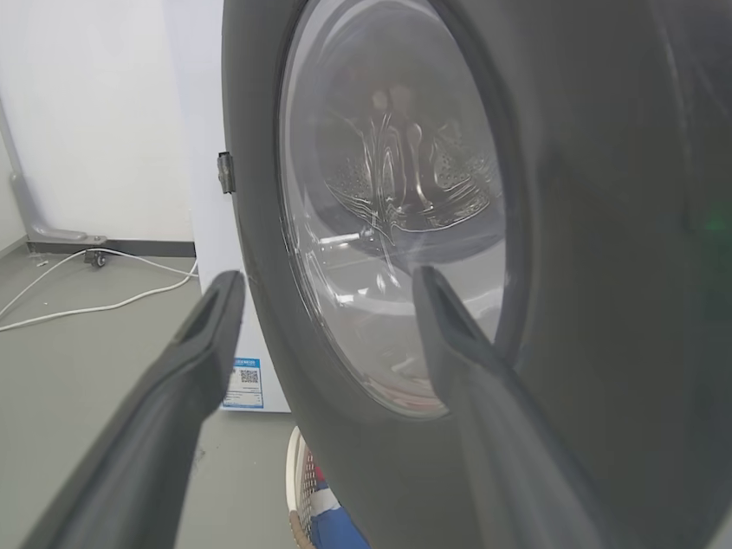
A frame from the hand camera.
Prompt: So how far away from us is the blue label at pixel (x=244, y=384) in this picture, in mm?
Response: 682mm.

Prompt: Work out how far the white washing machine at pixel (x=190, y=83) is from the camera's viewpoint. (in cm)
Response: Estimated at 44.8cm.

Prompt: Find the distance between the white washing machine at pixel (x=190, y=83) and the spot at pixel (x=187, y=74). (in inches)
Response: Just about 0.4in.

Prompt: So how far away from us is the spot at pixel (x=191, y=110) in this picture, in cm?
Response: Depth: 46.3cm.

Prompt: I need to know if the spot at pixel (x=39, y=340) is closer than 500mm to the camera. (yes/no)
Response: No

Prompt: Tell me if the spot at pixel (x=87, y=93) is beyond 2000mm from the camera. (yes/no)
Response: No

